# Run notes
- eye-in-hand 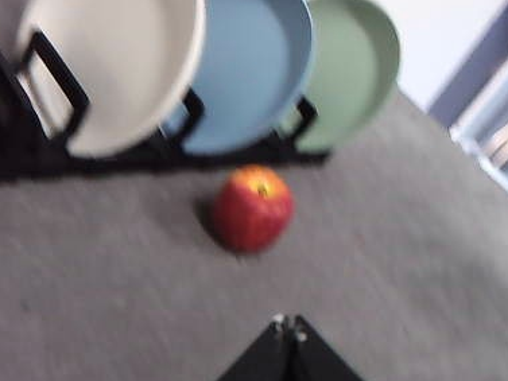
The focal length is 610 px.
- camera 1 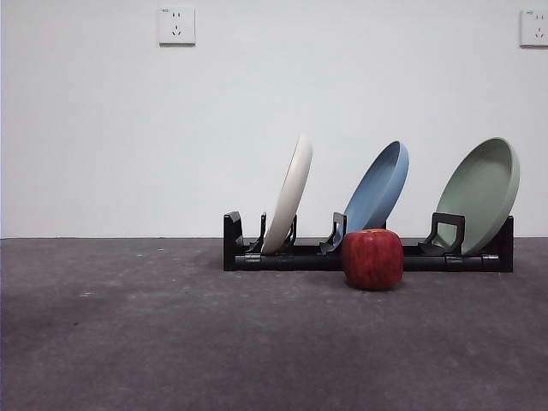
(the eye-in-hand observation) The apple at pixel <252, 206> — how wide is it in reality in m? approximately 0.07 metres
